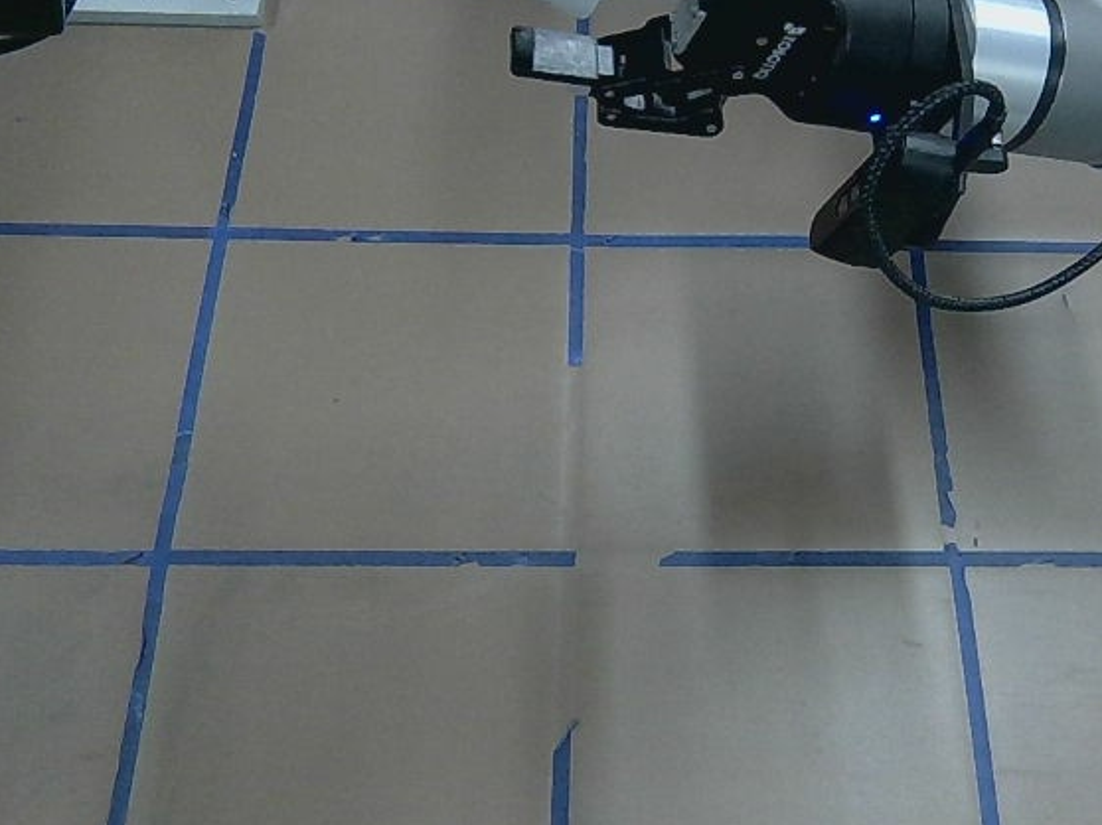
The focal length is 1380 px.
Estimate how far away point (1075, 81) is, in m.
0.597
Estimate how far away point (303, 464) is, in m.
0.874
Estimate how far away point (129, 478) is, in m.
0.862
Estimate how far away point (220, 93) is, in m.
1.025
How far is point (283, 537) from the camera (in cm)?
85.0
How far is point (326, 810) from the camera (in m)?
0.770
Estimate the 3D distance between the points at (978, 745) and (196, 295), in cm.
58.5
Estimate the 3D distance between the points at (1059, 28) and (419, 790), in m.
0.529
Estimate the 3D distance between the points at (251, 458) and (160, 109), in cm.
29.9
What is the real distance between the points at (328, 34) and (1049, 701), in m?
0.702
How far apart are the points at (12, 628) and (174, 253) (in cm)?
27.2
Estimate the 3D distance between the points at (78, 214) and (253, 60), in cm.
17.7
